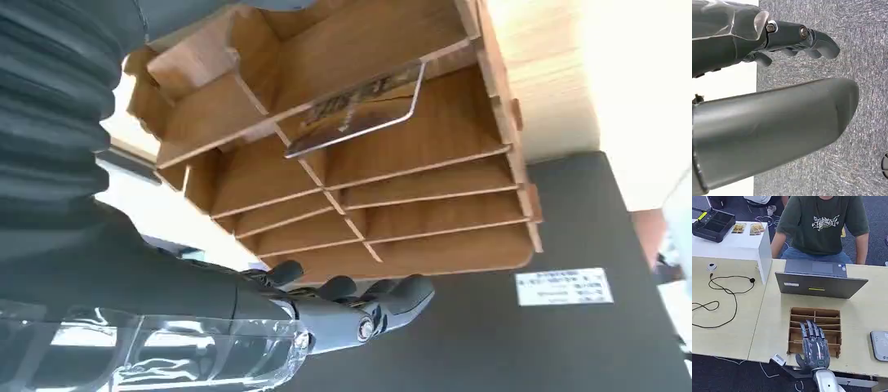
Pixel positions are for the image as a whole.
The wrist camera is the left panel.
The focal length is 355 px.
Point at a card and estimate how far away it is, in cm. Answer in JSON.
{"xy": [358, 107], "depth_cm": 13.7}
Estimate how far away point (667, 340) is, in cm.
24.2
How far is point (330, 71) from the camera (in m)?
0.17
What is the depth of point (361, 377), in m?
0.34
